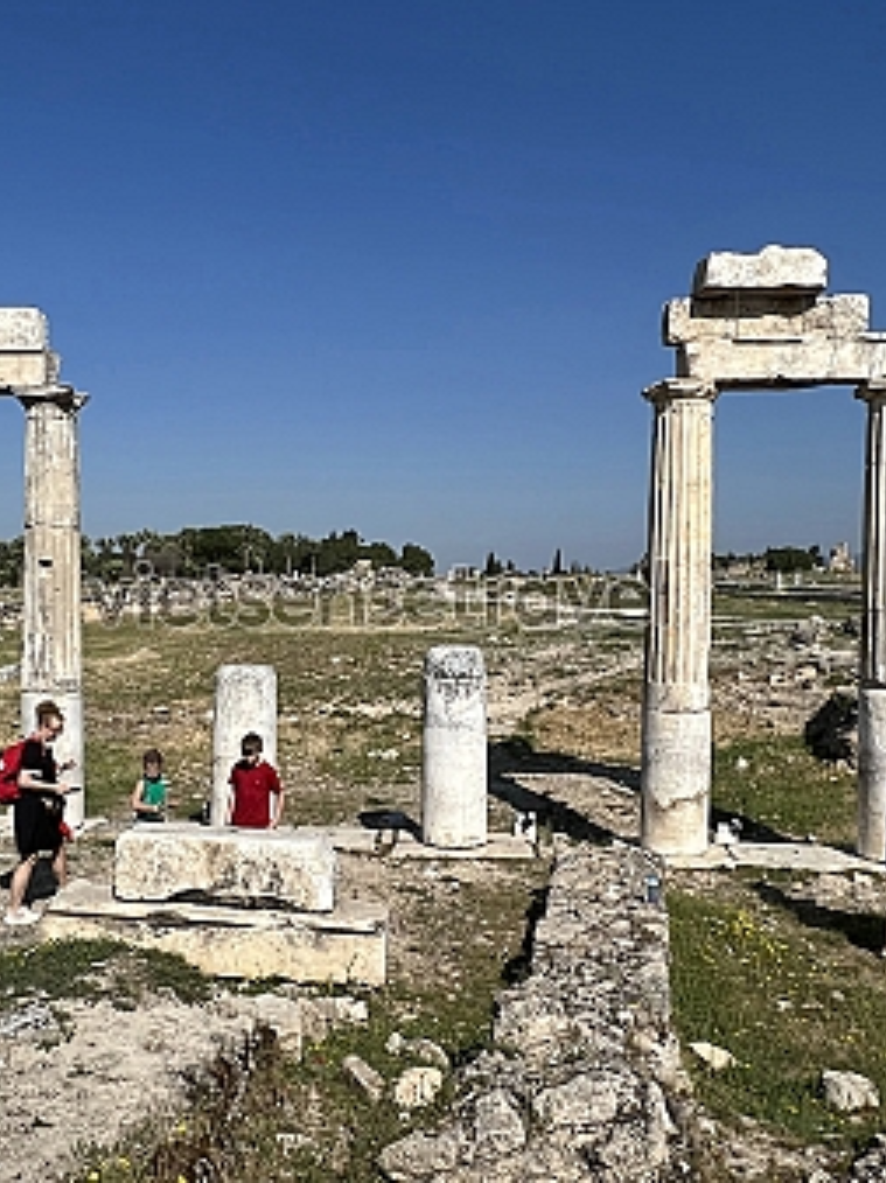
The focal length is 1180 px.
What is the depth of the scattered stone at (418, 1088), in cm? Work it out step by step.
Opposite edges: (393, 1088), (441, 1088)
Physical span ≈ 29.0 cm
Span in pixels = 441 - 393 = 48 px
Depth = focal length · physical span / span in pixels = 1180 · 29.0 / 48 = 712.9 cm
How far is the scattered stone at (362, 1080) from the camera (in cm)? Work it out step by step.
Opposite edges: (347, 1055), (383, 1097)
Physical span ≈ 33.7 cm
Span in pixels = √((383 - 347)² + (1097 - 1055)²) = 55 px
Depth = focal length · physical span / span in pixels = 1180 · 33.7 / 55 = 723.0 cm
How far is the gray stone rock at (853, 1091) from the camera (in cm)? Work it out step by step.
Opposite edges: (820, 1092), (878, 1092)
Physical span ≈ 34.8 cm
Span in pixels = 878 - 820 = 58 px
Depth = focal length · physical span / span in pixels = 1180 · 34.8 / 58 = 708.0 cm
